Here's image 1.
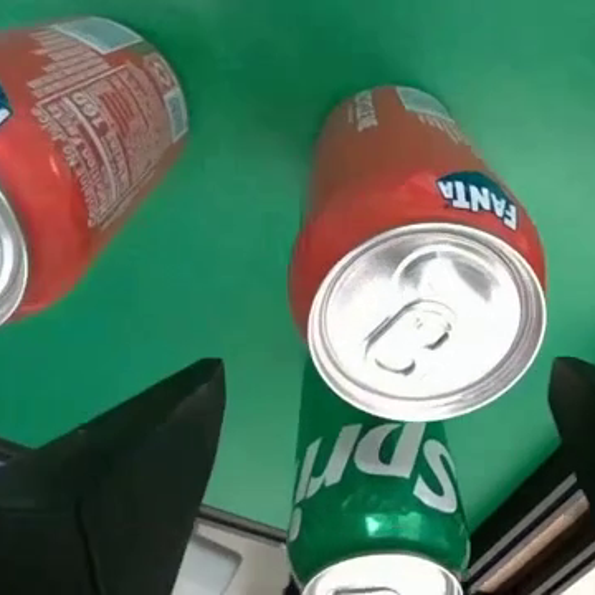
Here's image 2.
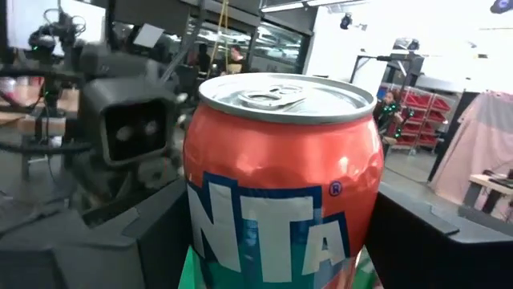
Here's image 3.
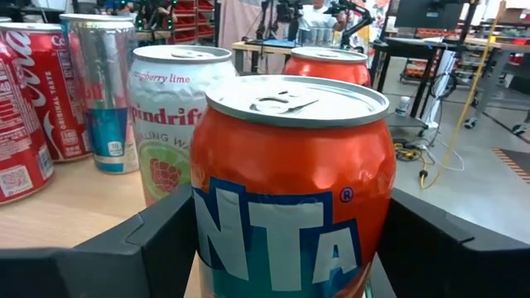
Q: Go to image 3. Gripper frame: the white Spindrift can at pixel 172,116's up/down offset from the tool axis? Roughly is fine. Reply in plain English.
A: Viewed through the wrist-mounted camera, the white Spindrift can at pixel 172,116 is displaced vertically from the gripper's boresight by 22 mm up.
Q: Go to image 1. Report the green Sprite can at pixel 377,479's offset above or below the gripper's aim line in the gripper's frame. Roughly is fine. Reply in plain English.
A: In the eye-in-hand camera, the up/down gap between the gripper's aim and the green Sprite can at pixel 377,479 is 69 mm down.
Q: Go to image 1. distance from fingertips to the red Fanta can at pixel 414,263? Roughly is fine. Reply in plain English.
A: The distance separating the red Fanta can at pixel 414,263 from the fingertips is 25 mm.
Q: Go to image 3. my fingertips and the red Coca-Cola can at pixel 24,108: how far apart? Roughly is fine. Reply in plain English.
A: The straight-line distance between the gripper tips and the red Coca-Cola can at pixel 24,108 is 211 mm.
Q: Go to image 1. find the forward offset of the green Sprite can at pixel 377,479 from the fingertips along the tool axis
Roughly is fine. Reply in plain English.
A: The along-axis distance from the fingertips to the green Sprite can at pixel 377,479 works out to 53 mm.
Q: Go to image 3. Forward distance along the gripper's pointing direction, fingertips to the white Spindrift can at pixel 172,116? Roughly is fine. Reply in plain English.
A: The forward distance from the fingertips along the approach axis to the white Spindrift can at pixel 172,116 is 39 mm.
